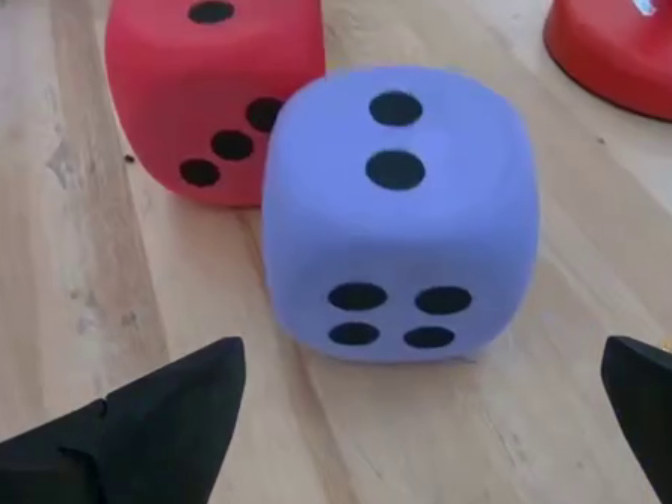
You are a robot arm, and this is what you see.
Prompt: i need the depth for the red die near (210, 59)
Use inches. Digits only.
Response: 6.6

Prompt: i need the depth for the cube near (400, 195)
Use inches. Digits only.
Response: 5.2

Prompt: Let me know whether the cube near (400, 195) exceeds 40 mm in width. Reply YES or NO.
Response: YES

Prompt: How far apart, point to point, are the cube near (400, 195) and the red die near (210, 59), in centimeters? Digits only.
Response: 9.0

